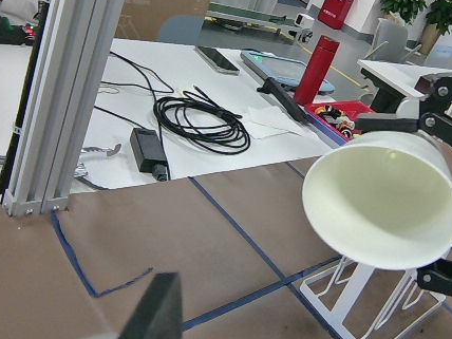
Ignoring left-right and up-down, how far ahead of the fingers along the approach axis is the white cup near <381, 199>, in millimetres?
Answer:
166 mm more.
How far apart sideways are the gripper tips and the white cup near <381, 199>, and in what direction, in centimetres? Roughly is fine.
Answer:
4 cm to the right or so.
